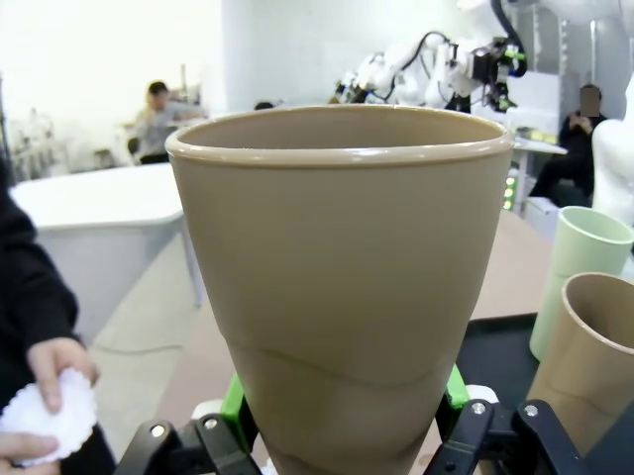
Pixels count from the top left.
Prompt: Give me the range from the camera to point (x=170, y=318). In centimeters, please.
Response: It's 172.1 centimeters away.

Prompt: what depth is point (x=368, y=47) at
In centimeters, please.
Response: 420.5 centimeters, roughly.

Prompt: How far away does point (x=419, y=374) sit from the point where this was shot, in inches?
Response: About 3.2 inches.

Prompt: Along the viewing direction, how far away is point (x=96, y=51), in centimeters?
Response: Looks like 346.4 centimeters.

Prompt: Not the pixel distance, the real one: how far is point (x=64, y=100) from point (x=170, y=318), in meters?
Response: Estimated: 3.878 meters.

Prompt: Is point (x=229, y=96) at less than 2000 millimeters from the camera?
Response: No

